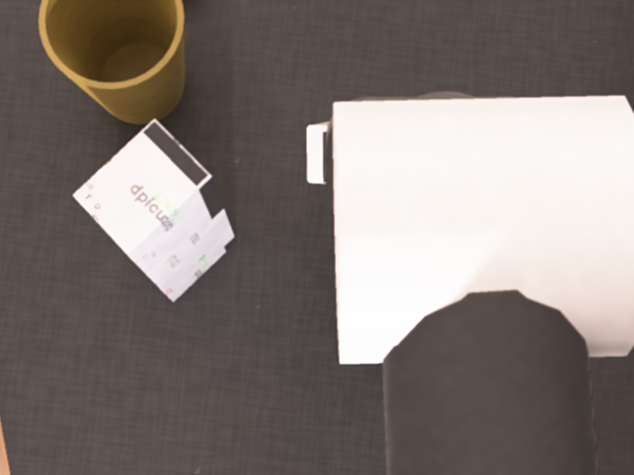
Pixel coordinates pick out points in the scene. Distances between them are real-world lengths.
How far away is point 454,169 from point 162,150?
0.616 feet

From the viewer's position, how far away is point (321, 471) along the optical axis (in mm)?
730

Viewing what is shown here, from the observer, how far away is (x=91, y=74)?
739 mm

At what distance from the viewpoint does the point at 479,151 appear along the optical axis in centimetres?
42.9

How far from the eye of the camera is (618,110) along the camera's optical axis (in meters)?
0.442

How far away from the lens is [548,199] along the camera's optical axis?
42.2cm

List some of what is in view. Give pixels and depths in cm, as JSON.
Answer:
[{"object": "box", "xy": [159, 210], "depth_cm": 57.5}, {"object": "cup", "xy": [120, 52], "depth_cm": 76.3}]

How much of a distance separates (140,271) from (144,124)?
8.1cm

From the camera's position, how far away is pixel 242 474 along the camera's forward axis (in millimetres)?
730

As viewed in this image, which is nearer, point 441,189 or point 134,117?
point 441,189

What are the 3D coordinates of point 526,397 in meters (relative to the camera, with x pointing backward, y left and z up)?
(-0.418, -0.063, -0.048)

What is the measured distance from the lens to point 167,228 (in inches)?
23.31

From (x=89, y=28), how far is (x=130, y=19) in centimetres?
2.5

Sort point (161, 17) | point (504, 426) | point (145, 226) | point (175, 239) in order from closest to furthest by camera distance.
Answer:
1. point (504, 426)
2. point (145, 226)
3. point (175, 239)
4. point (161, 17)

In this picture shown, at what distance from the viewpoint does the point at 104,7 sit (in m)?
0.712

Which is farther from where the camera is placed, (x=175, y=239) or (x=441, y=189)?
(x=175, y=239)

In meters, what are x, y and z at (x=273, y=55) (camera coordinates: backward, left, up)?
(-0.767, 0.024, 0.100)

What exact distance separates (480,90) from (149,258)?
0.241 metres
